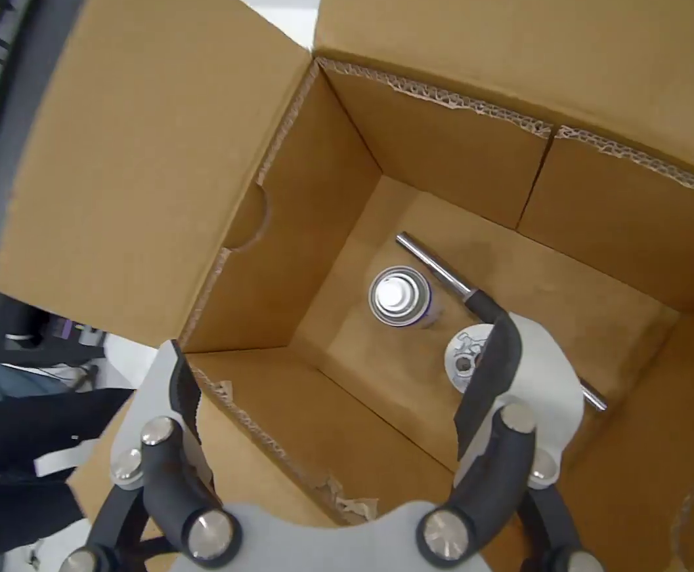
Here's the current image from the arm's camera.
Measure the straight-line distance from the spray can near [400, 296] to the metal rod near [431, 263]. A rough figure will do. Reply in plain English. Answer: It's about 4 in.
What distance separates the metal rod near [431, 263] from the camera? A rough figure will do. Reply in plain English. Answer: I'd say 12 in.
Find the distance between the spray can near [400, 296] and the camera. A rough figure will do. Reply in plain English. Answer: Close to 8 in.
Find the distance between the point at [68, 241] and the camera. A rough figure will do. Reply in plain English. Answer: Maybe 7 in.
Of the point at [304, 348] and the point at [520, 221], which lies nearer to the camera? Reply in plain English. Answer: The point at [520, 221], it seems.
